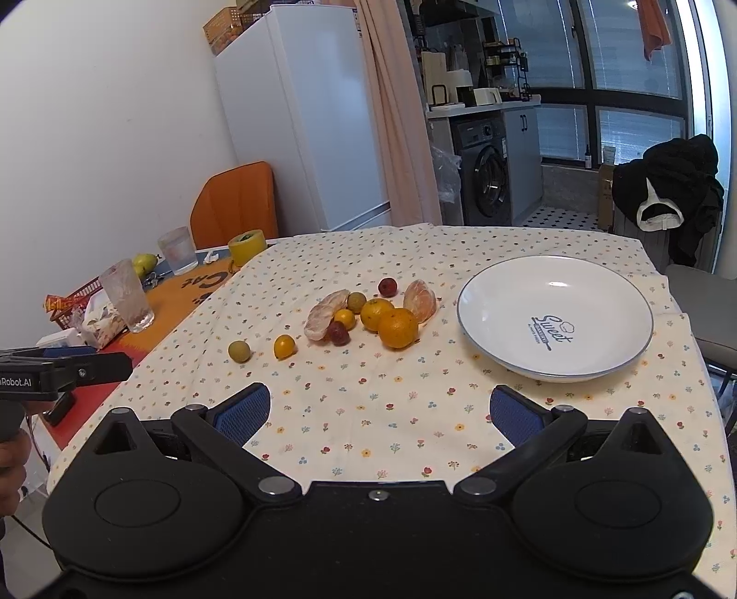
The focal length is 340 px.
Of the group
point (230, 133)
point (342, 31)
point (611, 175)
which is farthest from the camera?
point (611, 175)

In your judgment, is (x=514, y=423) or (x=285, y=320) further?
(x=285, y=320)

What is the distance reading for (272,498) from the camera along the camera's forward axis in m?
0.052

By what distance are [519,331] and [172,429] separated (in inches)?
12.88

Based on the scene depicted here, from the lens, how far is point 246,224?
3.974ft

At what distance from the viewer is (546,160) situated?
2.409m

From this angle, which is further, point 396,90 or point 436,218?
point 436,218

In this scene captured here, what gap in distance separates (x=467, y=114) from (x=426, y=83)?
287mm

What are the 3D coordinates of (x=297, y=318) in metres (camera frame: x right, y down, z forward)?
(-0.107, 0.018, 0.446)

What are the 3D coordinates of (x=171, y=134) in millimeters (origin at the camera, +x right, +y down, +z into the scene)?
(-859, -707, 1108)

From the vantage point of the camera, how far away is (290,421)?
30.1cm

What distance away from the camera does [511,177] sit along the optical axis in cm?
205.1

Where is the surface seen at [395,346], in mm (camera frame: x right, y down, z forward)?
(18, 43, 352)

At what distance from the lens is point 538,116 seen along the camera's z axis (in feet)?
7.418

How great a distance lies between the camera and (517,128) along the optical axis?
1.979 meters

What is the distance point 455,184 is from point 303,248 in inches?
45.21

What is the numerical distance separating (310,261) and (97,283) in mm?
589

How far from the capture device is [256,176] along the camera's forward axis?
1.169 metres

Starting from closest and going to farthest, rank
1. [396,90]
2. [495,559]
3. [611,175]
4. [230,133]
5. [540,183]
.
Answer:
[495,559] → [396,90] → [230,133] → [611,175] → [540,183]

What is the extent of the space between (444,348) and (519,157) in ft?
7.345

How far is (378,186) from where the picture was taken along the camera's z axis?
1301 mm

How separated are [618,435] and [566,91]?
290.3 cm

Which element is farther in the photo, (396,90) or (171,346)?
(396,90)
